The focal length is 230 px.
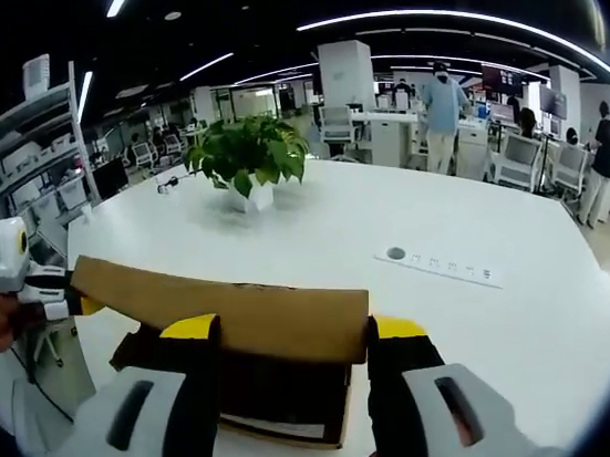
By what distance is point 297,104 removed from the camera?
5.577 meters

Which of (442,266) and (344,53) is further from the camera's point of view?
(344,53)

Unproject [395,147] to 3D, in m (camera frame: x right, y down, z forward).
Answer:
(1.202, -1.042, 2.770)

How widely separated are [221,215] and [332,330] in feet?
2.257

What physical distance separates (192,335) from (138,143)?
6363 millimetres

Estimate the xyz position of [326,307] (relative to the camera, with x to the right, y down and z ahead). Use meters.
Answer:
(0.011, 0.039, 0.110)

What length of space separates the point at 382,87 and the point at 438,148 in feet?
13.480

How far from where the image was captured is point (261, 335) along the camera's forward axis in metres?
0.112

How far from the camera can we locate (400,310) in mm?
349

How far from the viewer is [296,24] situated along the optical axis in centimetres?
305.4

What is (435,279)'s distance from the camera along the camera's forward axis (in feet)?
1.284

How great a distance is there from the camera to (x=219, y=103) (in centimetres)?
547.0

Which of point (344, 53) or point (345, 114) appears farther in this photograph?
point (344, 53)

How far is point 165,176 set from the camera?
4.437ft

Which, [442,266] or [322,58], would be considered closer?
[442,266]

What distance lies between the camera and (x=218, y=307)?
12.0 cm

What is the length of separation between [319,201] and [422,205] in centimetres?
32.1

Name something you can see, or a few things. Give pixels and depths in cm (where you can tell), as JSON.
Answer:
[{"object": "brown cardboard shoe box", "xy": [269, 403]}, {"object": "small round grey disc", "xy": [396, 253], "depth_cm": 47.1}]
